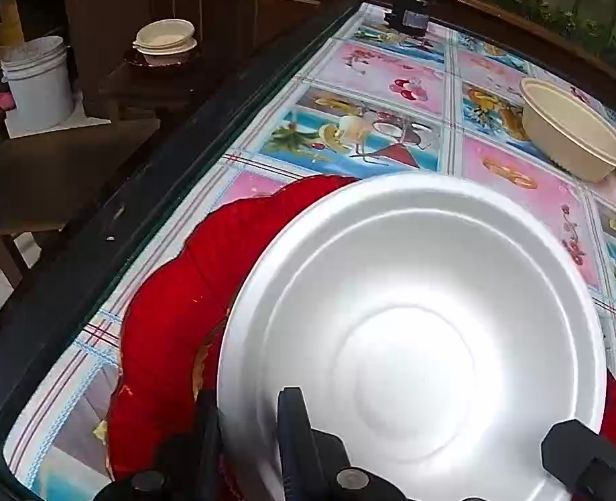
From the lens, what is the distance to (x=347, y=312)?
13.4cm

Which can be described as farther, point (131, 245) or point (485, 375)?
point (131, 245)

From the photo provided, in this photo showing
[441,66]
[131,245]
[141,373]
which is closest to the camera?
[141,373]

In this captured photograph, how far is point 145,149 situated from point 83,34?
147.5 centimetres

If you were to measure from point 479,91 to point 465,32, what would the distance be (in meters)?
0.269

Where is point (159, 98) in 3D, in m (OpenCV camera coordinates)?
(-0.333, -0.361, 0.874)

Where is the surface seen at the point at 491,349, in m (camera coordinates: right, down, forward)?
(0.068, 0.034, 0.137)

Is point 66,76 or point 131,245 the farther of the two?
point 66,76

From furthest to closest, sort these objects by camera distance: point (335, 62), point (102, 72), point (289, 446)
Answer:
point (102, 72) → point (335, 62) → point (289, 446)

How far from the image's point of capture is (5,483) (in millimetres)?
110

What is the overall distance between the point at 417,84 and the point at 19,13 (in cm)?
189.6

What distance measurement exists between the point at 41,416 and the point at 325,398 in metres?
0.115

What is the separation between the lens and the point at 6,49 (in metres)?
1.426

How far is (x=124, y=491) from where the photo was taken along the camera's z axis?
0.064 metres

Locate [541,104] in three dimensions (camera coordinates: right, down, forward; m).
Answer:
(0.268, -0.168, 0.393)

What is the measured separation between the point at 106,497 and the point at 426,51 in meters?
0.564

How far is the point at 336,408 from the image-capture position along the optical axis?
127 mm

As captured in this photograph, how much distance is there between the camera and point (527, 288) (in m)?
0.132

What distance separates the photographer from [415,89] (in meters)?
0.389

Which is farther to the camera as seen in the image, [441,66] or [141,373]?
[441,66]

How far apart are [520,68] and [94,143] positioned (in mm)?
766

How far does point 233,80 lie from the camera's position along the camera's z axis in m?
0.341

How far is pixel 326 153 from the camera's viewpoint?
0.284 meters
